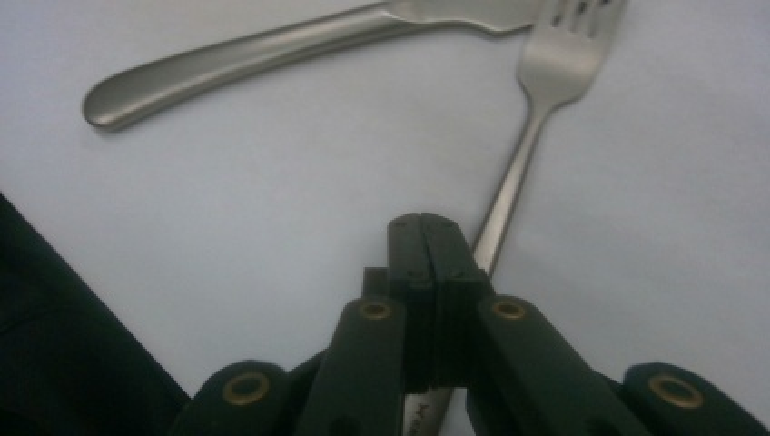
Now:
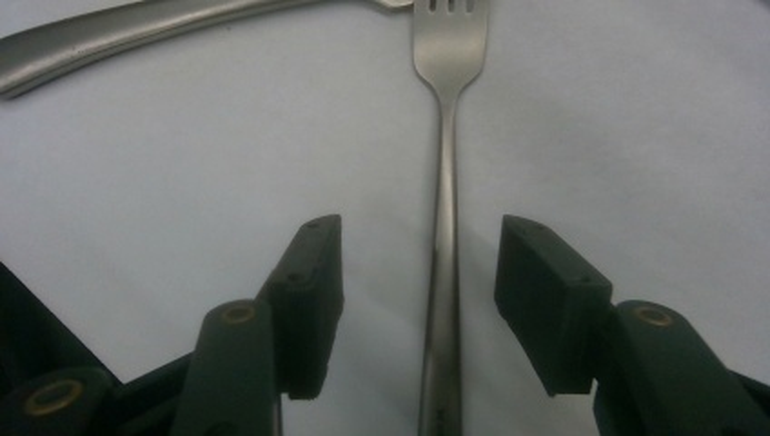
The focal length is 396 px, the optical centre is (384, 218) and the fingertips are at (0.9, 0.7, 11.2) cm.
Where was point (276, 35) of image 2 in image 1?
[379, 62]
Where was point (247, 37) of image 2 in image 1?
[350, 64]
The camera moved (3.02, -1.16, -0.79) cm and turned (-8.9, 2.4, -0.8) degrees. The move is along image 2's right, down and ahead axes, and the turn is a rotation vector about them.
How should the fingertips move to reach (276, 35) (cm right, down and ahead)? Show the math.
In image 1: (379, 62)
Lens distortion: small
Without the rotation = (379, 62) rotated by (8.9, -2.4, 0.8) degrees = (364, -15)
Disparity in x = 364 - 276 = 88 px
Pixels from centre = 364 - 384 = -20 px
Depth = (focal length * move right - pixels from centre * move ahead) / disparity = (396 * 3.02 - (-20) * (-0.79)) / 88 = (1195.92 - 15.8) / 88 = 1180.12 / 88 = 13.4 cm
Right of the camera = (x - centre x) * depth / focal length = (276 - 384) * 13.4 / 396 = -3.7 cm
Down from the camera = (y - centre y) * depth / focal length = (35 - 218) * 13.4 / 396 = -6.2 cm
Offset = (right, down, depth) - fingertips = (-3.7, -6.2, 13.4) - (0.9, 0.7, 11.2) = (-4.6, -6.9, 2.2) cm
Is that point where the fingertips would close? no
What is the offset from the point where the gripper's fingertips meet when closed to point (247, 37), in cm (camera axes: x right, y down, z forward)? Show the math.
In image 1: (350, 64)
Lens distortion: small
Without the rotation = (350, 64) rotated by (8.9, -2.4, 0.8) degrees = (333, -14)
Disparity in x = 333 - 247 = 86 px
Pixels from centre = 333 - 384 = -51 px
Depth = (focal length * move right - pixels from centre * move ahead) / disparity = (396 * 3.02 - (-51) * (-0.79)) / 86 = (1195.92 - 40.29) / 86 = 1155.63 / 86 = 13.4 cm
Right of the camera = (x - centre x) * depth / focal length = (247 - 384) * 13.4 / 396 = -4.6 cm
Down from the camera = (y - centre y) * depth / focal length = (37 - 218) * 13.4 / 396 = -6.1 cm
Offset = (right, down, depth) - fingertips = (-4.6, -6.1, 13.4) - (0.9, 0.7, 11.2) = (-5.5, -6.8, 2.2) cm
Is that point where the fingertips would close? no
